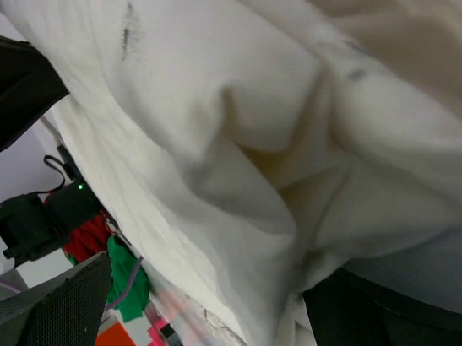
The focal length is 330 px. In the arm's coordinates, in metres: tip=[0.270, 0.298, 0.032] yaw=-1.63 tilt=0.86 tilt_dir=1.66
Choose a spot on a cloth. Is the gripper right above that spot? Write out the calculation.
Cloth: pixel (267, 143)
Where the gripper would land: (249, 214)
Gap right in the image ≈ 0.023 m
Gap up in the image ≈ 0.086 m
Image right, in the arm's axes = (cos(yaw), sin(yaw)) = (cos(-1.63), sin(-1.63)) = (-0.059, -0.998)
Image up, in the arm's axes = (-sin(yaw), cos(yaw)) = (0.998, -0.059)
Move = gap right × image right + gap up × image up = 0.023 × (-0.059, -0.998) + 0.086 × (0.998, -0.059) = (0.084, -0.028) m
Target = tip + move = (0.270, 0.298) + (0.084, -0.028) = (0.354, 0.270) m
Length of the move = √(0.084² + (-0.028)²) = 0.089 m
Lined up (within 0.02 m)? 0.089 ≥ 0.02, so no
